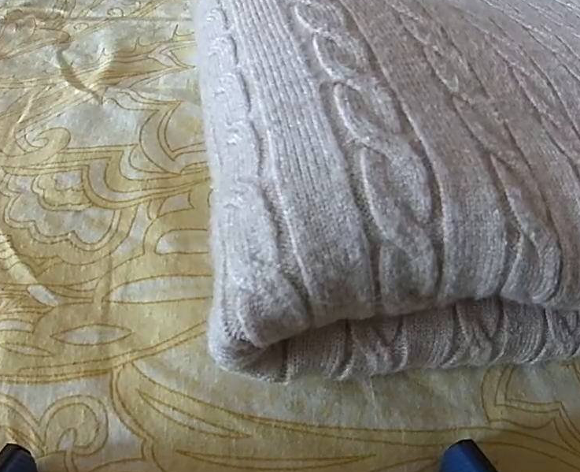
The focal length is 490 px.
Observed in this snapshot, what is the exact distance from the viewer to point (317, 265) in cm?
9.0

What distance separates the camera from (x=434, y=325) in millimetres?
111

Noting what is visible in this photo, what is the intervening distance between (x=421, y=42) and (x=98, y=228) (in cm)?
11.0

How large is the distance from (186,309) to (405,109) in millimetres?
77

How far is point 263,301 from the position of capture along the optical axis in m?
0.09

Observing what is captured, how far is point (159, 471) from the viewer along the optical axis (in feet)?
0.34

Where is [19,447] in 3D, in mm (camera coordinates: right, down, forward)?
(-62, 47, 91)

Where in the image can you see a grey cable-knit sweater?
[481,157]

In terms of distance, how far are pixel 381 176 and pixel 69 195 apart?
107 mm

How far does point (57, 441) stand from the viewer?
0.10m

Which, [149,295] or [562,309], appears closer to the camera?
[562,309]

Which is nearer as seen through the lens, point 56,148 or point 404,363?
point 404,363

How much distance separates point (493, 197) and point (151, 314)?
0.301ft

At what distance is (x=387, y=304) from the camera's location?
9.7 cm

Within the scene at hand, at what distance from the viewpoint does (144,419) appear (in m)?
0.11

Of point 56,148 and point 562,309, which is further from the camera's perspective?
point 56,148

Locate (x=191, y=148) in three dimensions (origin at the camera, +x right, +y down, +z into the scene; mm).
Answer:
(-34, -32, 169)

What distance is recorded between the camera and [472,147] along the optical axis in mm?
100
